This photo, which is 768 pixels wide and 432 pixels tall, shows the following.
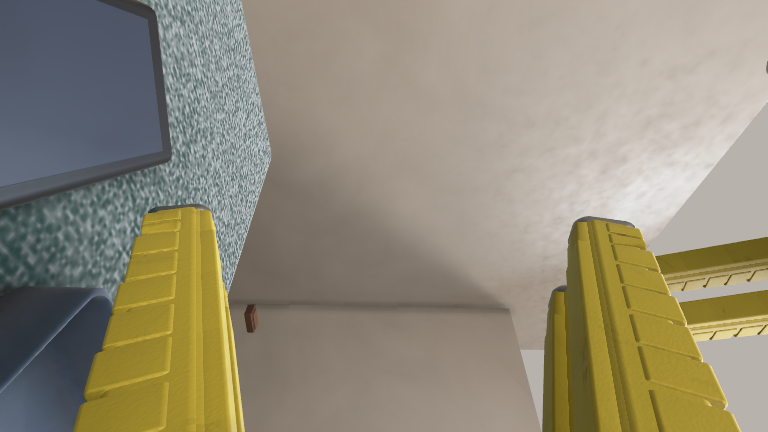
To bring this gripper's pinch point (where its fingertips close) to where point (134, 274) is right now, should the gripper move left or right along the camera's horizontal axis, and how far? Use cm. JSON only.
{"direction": "left", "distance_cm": 6.4}

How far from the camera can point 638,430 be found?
2.57 inches

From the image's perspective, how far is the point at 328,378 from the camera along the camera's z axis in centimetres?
150.2

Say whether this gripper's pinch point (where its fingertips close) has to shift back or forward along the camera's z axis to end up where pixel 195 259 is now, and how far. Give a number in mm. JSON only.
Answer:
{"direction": "back", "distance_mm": 42}

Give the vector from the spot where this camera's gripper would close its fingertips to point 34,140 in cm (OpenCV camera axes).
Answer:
(-13.8, -4.6, 0.5)

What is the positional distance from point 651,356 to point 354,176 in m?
1.142

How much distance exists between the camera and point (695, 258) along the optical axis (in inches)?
8.66

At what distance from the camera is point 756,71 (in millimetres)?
970

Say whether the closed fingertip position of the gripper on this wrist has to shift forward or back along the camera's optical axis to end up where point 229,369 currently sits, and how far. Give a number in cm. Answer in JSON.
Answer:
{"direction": "back", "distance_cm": 6.4}

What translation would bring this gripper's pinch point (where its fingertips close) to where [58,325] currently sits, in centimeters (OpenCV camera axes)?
(-11.9, 2.2, -0.6)

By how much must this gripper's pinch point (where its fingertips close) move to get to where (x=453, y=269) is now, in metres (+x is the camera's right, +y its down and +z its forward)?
(0.271, 0.194, 1.399)

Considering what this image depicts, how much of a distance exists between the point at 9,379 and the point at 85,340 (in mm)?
59

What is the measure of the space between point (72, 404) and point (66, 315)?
7.9cm

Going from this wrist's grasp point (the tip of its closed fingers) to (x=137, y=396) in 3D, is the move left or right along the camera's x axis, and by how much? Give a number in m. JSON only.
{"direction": "left", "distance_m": 0.045}

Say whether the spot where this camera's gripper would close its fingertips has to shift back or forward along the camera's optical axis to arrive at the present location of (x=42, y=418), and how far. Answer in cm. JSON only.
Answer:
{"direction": "forward", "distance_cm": 2.6}

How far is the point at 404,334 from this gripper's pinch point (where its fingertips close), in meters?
1.576

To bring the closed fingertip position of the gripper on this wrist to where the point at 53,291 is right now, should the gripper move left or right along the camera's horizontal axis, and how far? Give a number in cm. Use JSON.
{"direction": "left", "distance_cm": 13.3}

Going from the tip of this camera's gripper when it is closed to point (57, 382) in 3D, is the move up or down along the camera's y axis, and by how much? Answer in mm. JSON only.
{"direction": "down", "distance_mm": 60}

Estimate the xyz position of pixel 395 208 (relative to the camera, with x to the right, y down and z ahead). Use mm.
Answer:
(38, -25, 1301)

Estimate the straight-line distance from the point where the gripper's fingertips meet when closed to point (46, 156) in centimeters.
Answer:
14.5
